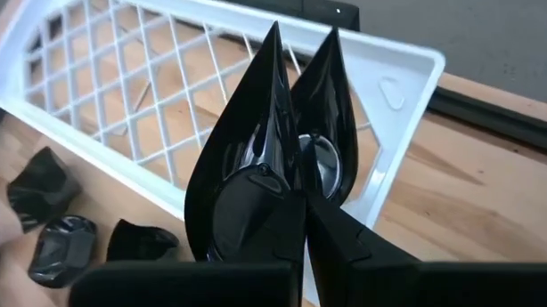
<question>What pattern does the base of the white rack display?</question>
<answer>The base of the white rack displays an open lattice of crossing bars.</answer>
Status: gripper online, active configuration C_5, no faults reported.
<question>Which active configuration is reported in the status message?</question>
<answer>The reported active configuration is C_5.</answer>
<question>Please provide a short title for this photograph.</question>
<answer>Glossy black objects and white rack</answer>
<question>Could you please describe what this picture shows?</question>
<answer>The picture shows a gripper reaching toward glossy black, pointed objects over a white lattice rack on a wooden surface, with several small black items lying to the left.</answer>
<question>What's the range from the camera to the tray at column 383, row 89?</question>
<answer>157 millimeters.</answer>
